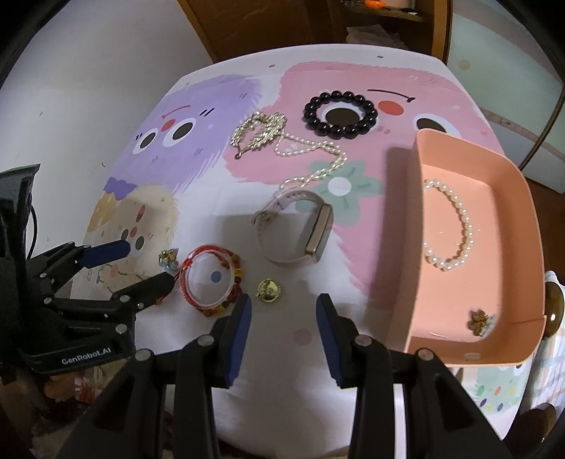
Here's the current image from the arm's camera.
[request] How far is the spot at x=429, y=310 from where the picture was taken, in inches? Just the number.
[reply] 5.0
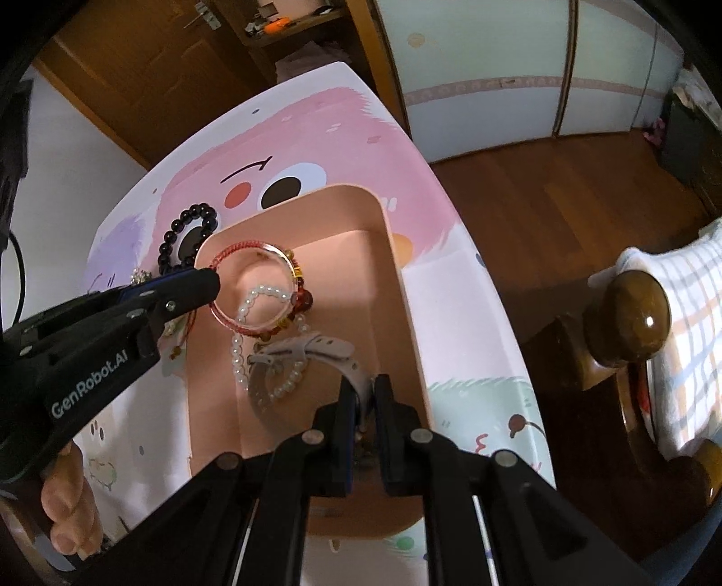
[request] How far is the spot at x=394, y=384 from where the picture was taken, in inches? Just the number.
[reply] 5.6
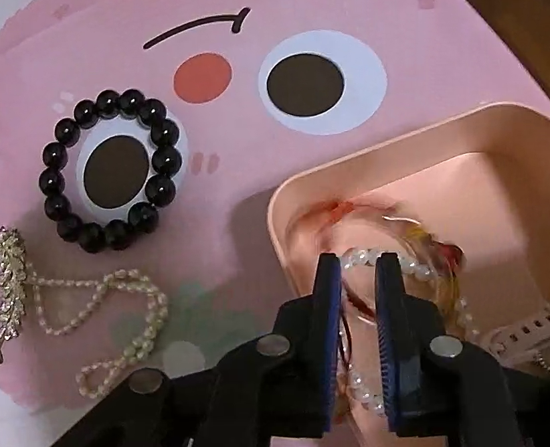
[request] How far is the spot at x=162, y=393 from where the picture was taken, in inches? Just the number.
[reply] 2.9
